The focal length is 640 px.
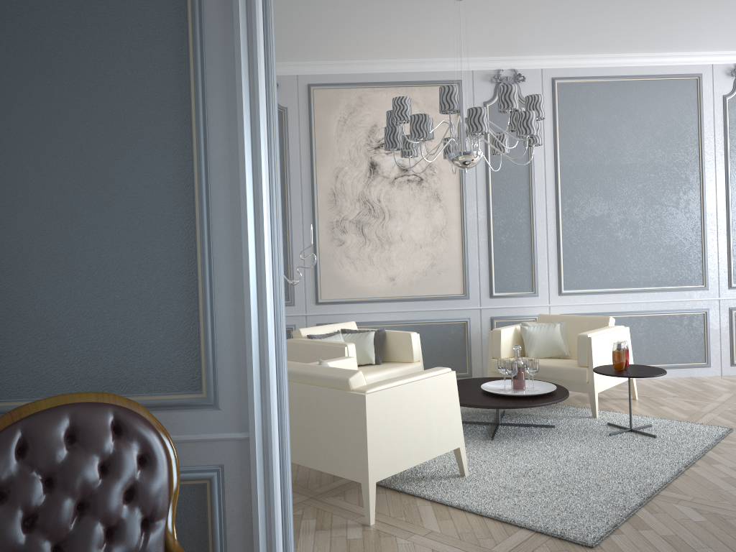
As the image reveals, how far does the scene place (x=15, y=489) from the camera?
1.34 metres

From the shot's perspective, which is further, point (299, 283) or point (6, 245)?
point (299, 283)

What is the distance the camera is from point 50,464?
1388mm

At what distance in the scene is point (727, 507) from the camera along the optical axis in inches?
107

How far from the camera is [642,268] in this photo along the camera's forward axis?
543 centimetres

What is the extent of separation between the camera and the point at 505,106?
355cm

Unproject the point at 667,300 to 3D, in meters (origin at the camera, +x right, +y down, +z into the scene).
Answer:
(2.55, 0.31, 5.43)

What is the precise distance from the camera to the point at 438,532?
2.58 m

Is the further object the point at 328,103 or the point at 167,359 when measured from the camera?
the point at 328,103

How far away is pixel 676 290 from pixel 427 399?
3402 millimetres

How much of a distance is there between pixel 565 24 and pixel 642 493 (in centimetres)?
325

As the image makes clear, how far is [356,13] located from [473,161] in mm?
1301

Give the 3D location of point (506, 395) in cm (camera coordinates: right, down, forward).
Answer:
(85, 81, 394)

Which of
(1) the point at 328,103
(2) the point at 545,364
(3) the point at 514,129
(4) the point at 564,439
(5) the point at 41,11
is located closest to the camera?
(5) the point at 41,11

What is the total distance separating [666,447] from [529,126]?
6.39 feet

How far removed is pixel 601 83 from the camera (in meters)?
5.39

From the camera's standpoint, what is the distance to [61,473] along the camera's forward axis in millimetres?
1397

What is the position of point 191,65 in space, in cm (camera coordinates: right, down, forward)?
(-46, -52, 167)

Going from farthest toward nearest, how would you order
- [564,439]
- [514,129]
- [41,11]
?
[514,129]
[564,439]
[41,11]

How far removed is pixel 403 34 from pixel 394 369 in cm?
243

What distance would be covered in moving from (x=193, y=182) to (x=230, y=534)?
3.08 ft

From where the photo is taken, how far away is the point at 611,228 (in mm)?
5412

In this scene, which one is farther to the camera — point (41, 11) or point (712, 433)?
point (712, 433)
